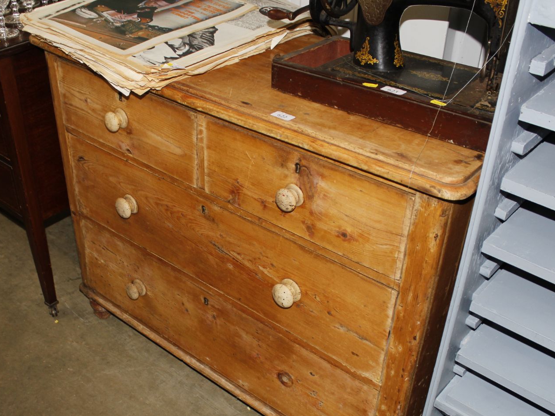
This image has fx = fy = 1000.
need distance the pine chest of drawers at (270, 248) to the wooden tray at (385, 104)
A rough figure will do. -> 40 cm
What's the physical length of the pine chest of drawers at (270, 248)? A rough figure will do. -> 107 cm
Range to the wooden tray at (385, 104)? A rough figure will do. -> 187 cm
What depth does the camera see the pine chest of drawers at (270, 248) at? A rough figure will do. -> 209 cm
